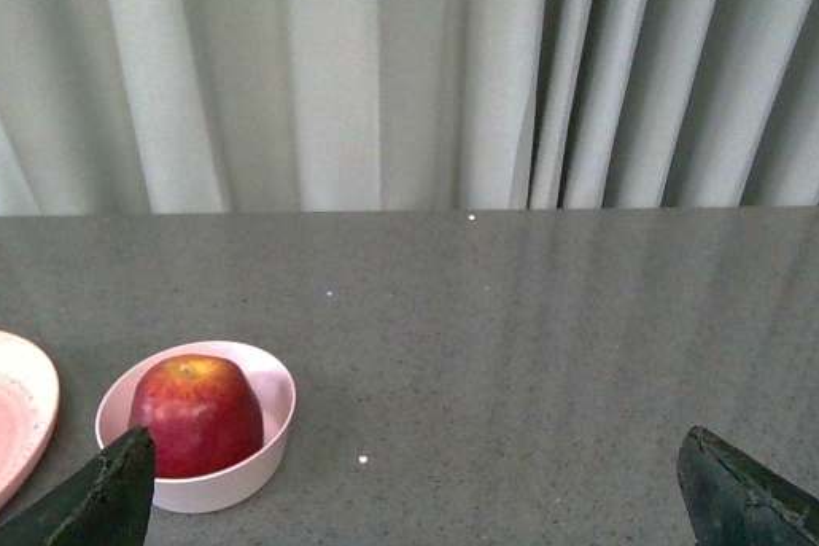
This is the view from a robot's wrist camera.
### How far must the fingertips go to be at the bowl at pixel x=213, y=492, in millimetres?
From the end effector fingertips to the bowl at pixel x=213, y=492 it is 282 millimetres.

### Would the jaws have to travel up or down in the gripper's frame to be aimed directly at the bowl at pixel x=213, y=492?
For pointing at the bowl at pixel x=213, y=492, the required vertical shift in the tool frame is down.

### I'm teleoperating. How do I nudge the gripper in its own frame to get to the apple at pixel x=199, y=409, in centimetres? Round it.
In the gripper's own frame, the offset from the fingertips to the apple at pixel x=199, y=409 is 10 centimetres left, 16 centimetres down and 20 centimetres forward.

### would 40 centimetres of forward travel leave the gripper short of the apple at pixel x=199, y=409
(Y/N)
N

